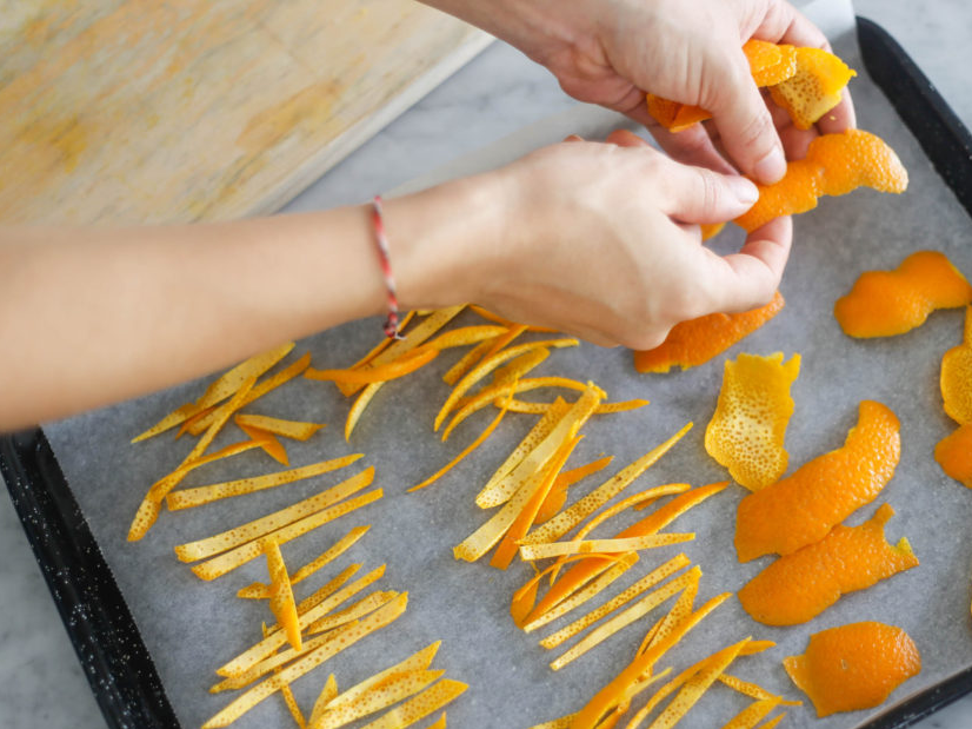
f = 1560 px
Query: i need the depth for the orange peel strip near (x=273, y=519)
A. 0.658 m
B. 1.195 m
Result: A. 0.658 m
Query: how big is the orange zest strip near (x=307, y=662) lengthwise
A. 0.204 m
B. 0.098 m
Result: B. 0.098 m
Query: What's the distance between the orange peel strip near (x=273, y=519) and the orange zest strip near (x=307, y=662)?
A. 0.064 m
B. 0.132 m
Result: A. 0.064 m
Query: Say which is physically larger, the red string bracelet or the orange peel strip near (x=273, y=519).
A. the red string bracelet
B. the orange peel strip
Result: B. the orange peel strip
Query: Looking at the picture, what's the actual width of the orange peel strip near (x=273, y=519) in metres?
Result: 0.006 m.
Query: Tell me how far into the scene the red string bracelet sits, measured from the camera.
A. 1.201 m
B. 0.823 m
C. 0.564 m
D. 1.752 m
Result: C. 0.564 m
